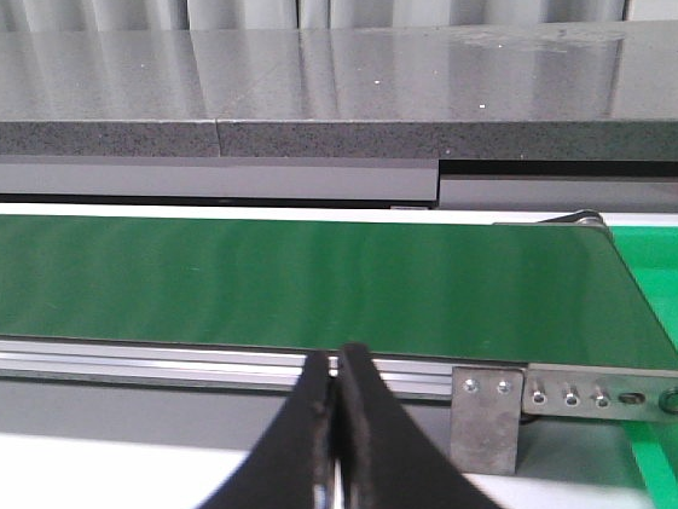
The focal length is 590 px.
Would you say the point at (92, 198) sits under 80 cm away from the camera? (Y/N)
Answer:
Y.
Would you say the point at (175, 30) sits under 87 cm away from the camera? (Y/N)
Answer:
N.
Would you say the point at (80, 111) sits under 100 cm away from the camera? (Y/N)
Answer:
Y.
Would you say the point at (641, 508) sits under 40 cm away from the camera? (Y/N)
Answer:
Y.
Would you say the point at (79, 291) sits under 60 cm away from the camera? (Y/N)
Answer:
Y.
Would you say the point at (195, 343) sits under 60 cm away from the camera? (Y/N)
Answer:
Y.
